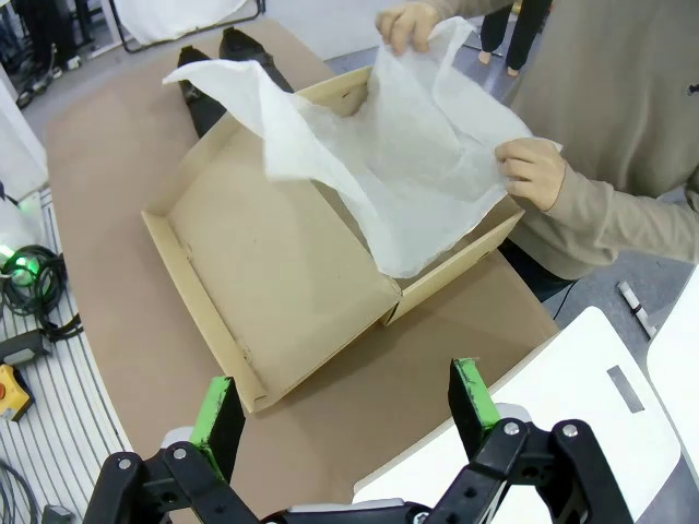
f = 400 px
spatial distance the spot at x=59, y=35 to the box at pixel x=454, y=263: 113 in
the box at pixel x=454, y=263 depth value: 18 in
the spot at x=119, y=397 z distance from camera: 18 in
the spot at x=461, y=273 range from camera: 22 in
